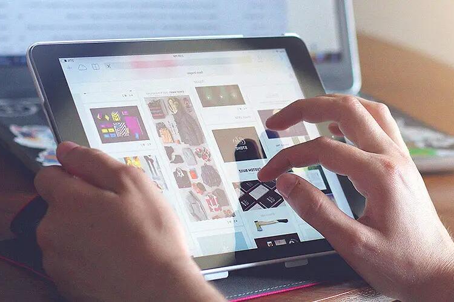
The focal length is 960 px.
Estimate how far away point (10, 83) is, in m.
0.81
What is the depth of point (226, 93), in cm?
63.0
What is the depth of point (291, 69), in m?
0.67
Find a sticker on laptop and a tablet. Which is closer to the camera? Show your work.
Sticker on laptop: at (33, 136), depth ≈ 73.6 cm
Tablet: at (196, 131), depth ≈ 60.3 cm
Depths: 60.3 < 73.6
Closer to the camera: tablet
